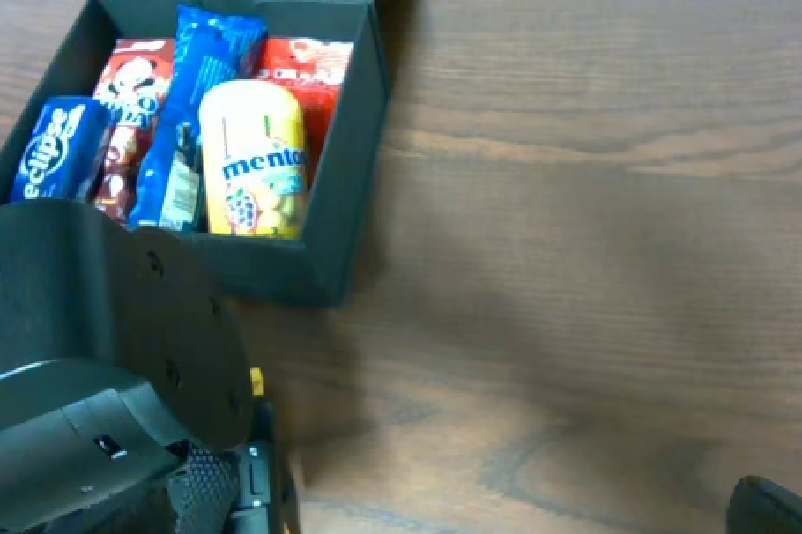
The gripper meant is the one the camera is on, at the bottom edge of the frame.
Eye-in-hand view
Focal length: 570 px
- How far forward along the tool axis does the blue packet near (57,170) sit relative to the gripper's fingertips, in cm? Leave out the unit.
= 25.8
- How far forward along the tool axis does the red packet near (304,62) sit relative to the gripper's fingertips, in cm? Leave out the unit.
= 34.7
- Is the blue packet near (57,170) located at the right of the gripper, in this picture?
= No.
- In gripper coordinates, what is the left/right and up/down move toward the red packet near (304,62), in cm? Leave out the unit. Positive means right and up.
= [-9.6, 6.6]
